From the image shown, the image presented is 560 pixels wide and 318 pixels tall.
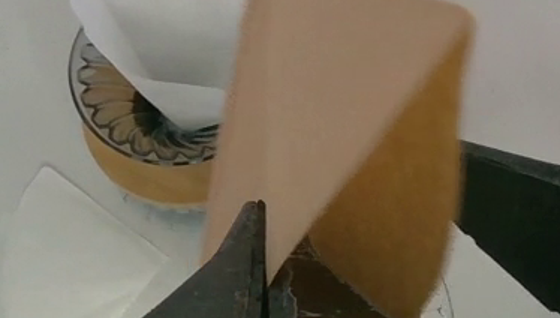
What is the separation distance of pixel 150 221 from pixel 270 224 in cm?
35.6

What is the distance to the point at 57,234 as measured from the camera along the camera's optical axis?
1.521 feet

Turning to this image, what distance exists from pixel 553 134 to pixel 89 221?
373 millimetres

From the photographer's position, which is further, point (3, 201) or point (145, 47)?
point (3, 201)

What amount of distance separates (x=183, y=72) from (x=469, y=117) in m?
0.262

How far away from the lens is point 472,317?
1.546 feet

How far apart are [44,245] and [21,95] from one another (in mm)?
121

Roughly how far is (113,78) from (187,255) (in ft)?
0.526

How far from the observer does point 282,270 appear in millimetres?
102

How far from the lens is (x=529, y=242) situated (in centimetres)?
17.3

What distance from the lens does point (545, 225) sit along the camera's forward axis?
165mm

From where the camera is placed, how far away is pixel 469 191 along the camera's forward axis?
175 millimetres

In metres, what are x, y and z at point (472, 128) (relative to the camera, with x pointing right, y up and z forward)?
(0.155, 0.025, 0.521)

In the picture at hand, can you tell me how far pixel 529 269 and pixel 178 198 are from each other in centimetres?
23.1

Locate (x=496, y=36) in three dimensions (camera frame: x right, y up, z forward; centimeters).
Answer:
(18.6, 10.5, 55.1)

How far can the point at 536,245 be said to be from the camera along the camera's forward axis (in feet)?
0.562

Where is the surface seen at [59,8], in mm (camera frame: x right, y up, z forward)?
(-182, 124, 523)

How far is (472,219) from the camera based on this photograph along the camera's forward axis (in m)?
0.182

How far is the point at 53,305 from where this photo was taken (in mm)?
448
